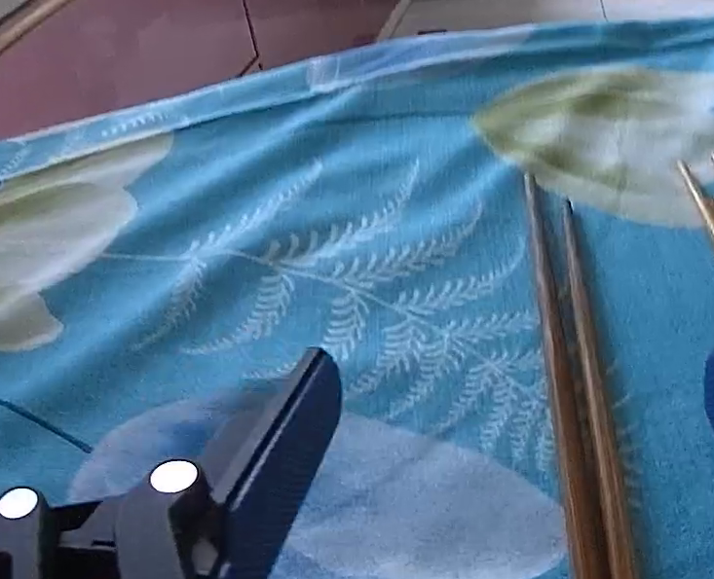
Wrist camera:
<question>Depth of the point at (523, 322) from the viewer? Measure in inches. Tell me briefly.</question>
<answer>Depth: 7 inches.</answer>
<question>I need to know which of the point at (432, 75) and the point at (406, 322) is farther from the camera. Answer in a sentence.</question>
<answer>The point at (432, 75) is the more distant one.</answer>
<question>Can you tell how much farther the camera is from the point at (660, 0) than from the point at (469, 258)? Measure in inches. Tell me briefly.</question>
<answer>69 inches.</answer>
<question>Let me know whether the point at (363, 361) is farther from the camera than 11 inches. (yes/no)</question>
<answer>no</answer>
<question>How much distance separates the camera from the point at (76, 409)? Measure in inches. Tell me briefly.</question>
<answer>Depth: 8 inches.</answer>
